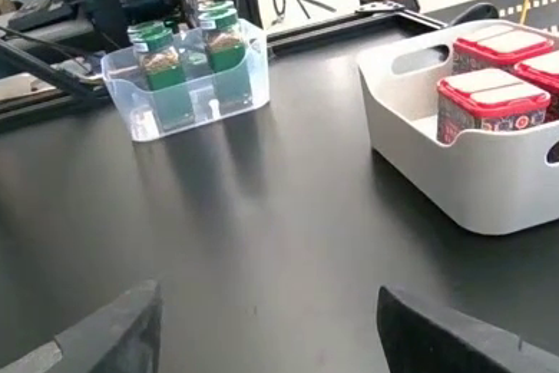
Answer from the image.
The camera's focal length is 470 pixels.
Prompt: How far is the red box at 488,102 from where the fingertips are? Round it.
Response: 0.25 m

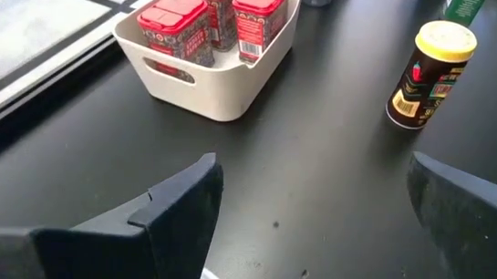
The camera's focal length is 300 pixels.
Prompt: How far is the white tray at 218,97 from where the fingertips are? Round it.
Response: 0.20 m

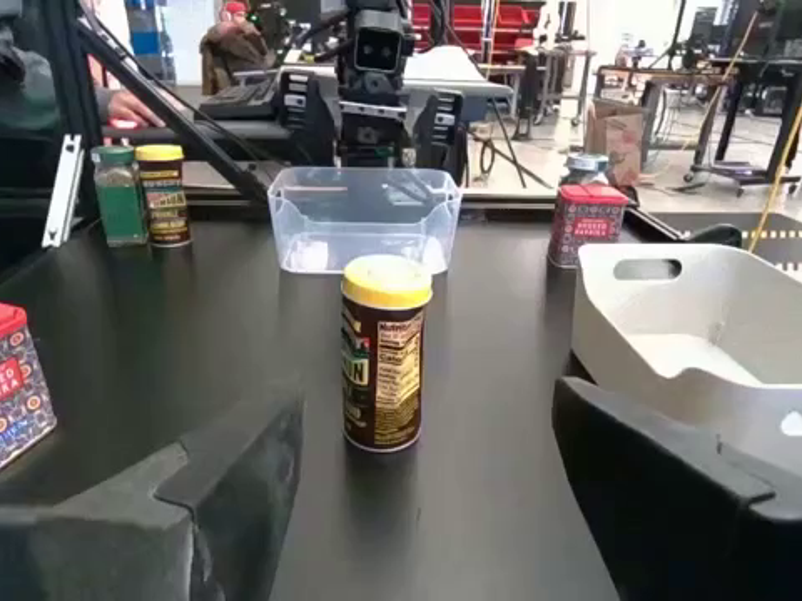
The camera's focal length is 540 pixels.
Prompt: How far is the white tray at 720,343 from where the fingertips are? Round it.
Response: 0.44 m

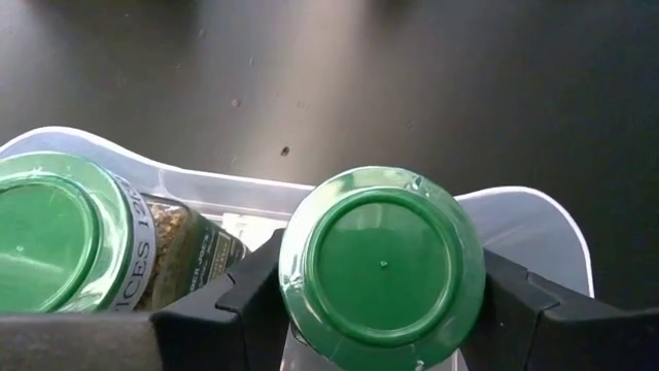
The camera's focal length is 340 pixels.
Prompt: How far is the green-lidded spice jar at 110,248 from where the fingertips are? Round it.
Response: 0.07 m

